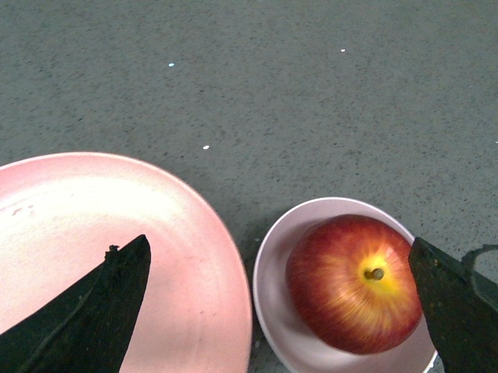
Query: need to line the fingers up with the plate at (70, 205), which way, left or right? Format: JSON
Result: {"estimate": "left"}
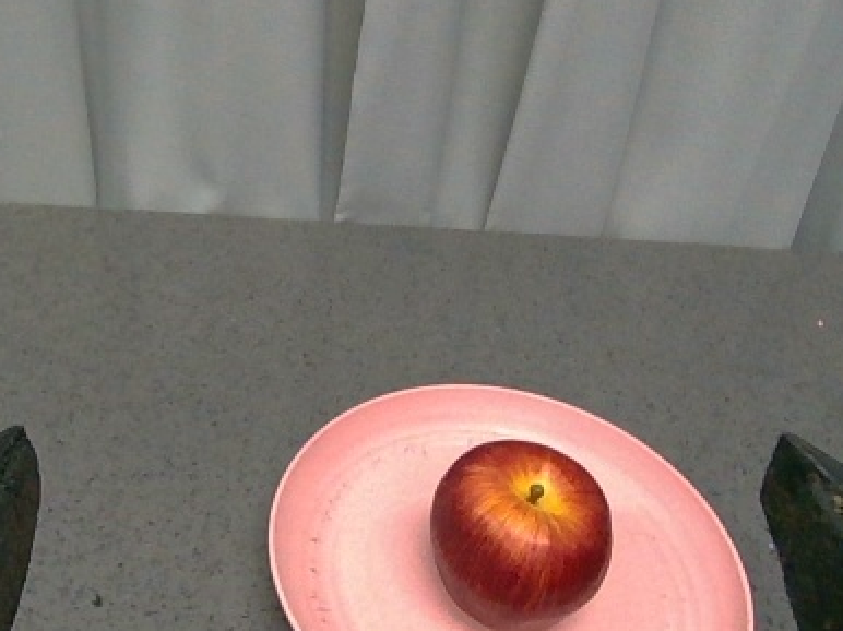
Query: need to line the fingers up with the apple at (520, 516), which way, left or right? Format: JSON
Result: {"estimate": "right"}
